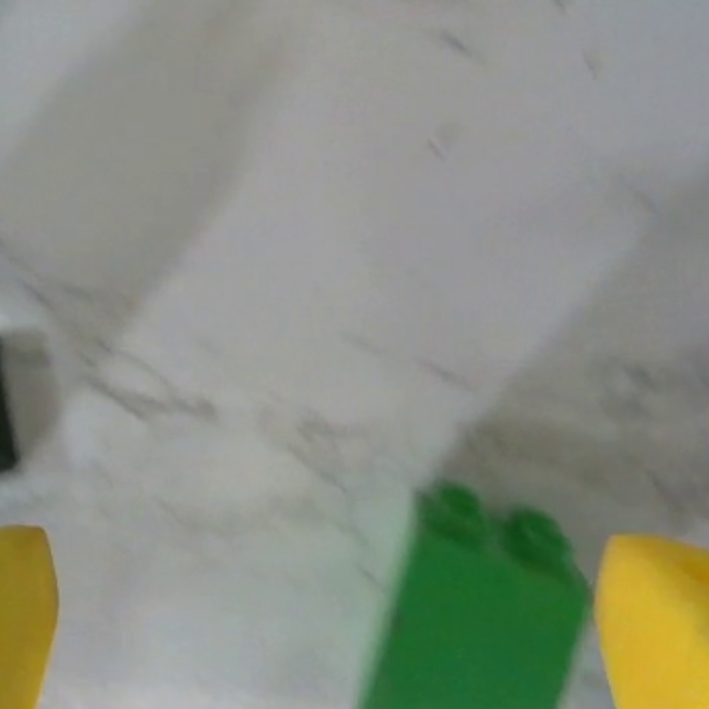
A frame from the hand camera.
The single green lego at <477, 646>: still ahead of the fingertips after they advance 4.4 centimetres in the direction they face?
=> nope
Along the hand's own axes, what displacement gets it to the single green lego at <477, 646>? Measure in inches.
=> right: 1.0 inches, then down: 1.7 inches, then forward: 1.0 inches
